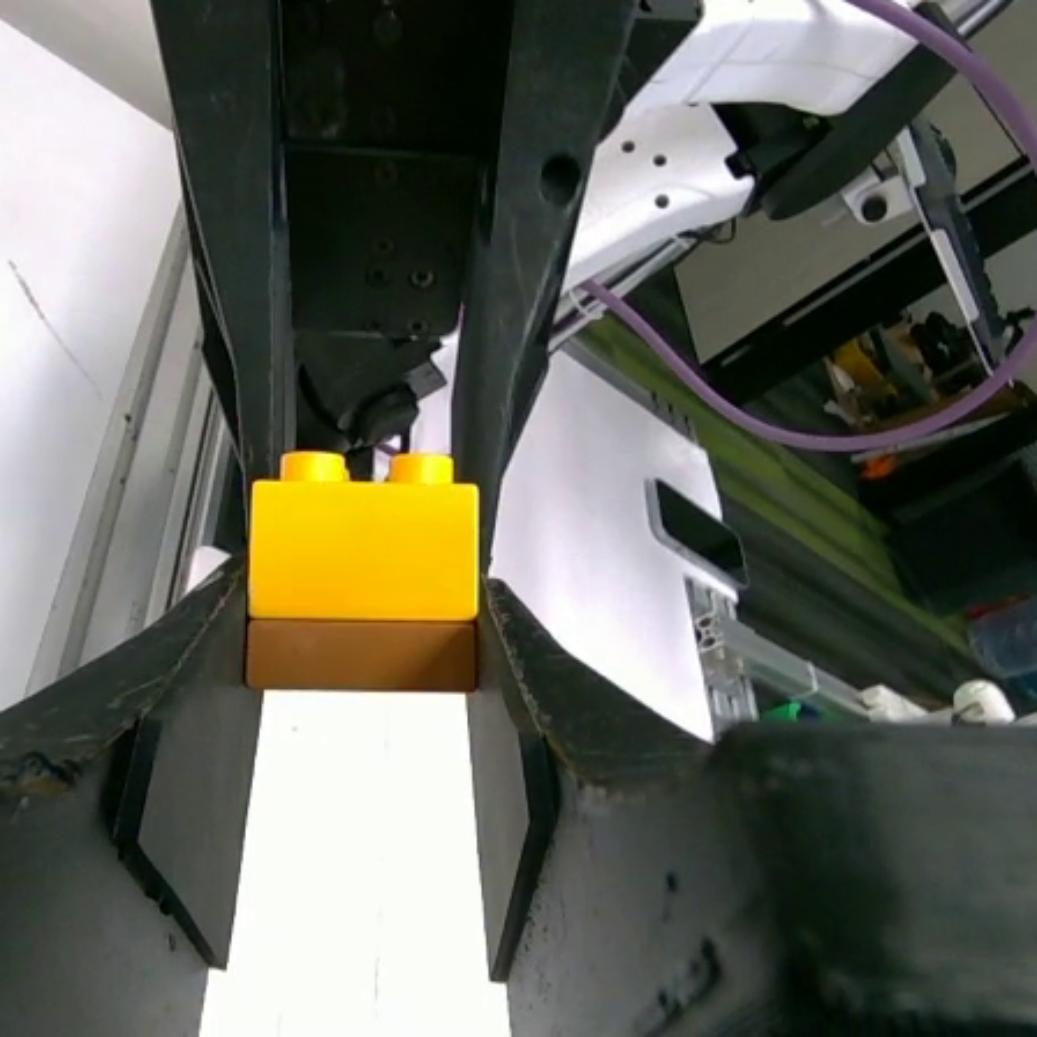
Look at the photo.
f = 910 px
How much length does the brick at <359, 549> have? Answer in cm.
Looks like 3.3 centimeters.
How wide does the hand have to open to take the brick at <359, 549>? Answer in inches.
That'd be about 0.8 inches.
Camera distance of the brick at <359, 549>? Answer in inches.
Maybe 5.2 inches.
